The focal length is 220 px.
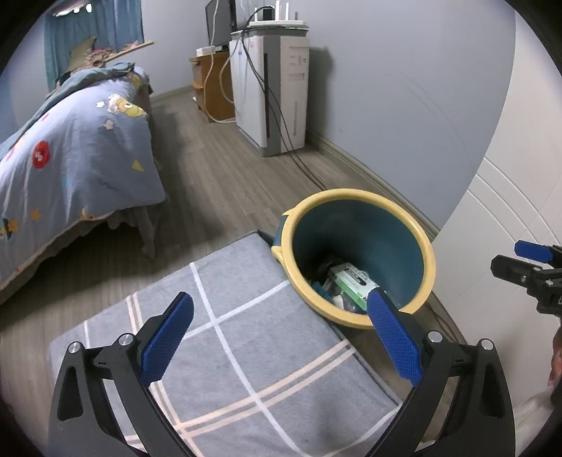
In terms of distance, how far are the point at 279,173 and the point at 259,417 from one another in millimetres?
838

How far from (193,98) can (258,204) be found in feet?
6.480

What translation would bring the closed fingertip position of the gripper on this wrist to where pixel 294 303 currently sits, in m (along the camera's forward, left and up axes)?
(0.156, -0.018, -0.063)

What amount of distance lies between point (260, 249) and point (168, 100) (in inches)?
106.38

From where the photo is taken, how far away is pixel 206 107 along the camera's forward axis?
1.204 m

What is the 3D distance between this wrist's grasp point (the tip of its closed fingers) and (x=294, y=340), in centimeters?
16.4

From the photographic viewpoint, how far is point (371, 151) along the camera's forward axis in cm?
73.5

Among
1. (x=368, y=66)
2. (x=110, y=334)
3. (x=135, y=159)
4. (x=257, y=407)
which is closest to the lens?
(x=257, y=407)

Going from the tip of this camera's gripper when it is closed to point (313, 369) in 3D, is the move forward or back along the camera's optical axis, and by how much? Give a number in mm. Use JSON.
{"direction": "forward", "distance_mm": 98}

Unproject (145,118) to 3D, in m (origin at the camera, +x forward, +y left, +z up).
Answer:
(0.403, 0.337, 0.283)

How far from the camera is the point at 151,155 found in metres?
0.456

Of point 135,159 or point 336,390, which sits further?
point 135,159

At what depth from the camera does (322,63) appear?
2.321ft

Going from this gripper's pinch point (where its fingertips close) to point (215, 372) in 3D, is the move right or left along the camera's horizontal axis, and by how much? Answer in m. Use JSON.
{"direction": "left", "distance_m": 0.085}

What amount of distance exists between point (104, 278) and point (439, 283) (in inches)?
41.68

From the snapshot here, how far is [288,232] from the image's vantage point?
1.068 feet

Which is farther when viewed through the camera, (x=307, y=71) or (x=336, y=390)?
(x=307, y=71)

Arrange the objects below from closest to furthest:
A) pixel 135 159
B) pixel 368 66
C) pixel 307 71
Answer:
pixel 135 159 → pixel 368 66 → pixel 307 71

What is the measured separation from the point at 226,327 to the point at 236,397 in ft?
0.323

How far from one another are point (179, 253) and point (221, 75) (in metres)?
1.152

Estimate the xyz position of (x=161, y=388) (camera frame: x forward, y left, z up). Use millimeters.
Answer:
(201, 162, -211)

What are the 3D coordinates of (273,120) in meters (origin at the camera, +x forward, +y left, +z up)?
(0.844, 0.032, 0.480)

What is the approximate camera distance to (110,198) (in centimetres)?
42.2

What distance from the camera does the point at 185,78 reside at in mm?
2128

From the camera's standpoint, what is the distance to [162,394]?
195 millimetres

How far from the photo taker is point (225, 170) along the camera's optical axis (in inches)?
35.60

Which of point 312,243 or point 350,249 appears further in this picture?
point 350,249
